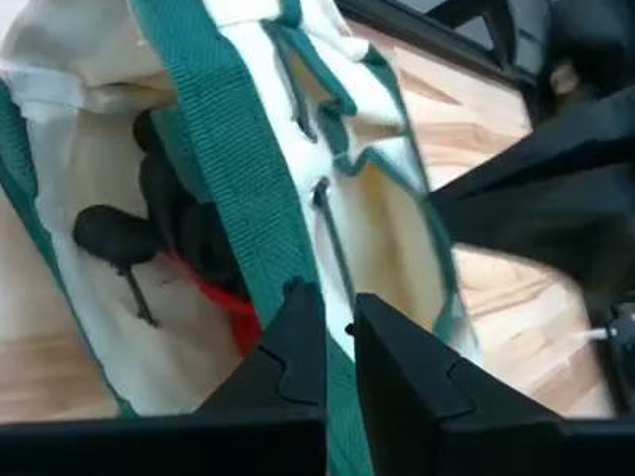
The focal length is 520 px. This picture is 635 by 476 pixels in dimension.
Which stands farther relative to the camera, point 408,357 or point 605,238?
point 605,238

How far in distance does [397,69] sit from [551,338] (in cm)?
30.6

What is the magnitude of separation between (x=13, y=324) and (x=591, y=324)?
0.614 m

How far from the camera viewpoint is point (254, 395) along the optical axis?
0.064 m

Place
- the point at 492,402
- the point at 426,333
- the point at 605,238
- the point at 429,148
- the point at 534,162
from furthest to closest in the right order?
the point at 429,148 > the point at 534,162 > the point at 605,238 > the point at 426,333 > the point at 492,402

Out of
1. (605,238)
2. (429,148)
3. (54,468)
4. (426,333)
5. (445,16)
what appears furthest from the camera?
(445,16)

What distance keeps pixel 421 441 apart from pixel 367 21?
0.387 m

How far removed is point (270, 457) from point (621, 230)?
16.4 cm

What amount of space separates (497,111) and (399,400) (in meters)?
0.552

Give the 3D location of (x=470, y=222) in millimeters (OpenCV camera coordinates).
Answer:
(56, -6, 191)

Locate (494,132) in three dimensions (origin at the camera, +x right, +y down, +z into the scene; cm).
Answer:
(18.9, -11.3, 55.1)

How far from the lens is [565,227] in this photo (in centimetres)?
17.2

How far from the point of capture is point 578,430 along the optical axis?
0.133 ft

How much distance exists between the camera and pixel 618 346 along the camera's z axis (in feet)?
1.935

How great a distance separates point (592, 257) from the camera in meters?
0.173

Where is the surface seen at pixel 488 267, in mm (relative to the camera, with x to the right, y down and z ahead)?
(150, 26, 455)

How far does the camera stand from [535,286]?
20.48 inches

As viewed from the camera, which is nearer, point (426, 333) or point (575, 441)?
point (575, 441)

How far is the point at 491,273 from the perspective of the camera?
0.456 m

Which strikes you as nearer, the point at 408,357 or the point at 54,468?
the point at 54,468

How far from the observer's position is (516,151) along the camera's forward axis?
0.195 metres

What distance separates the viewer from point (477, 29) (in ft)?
1.888

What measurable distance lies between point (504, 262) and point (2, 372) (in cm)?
41.9
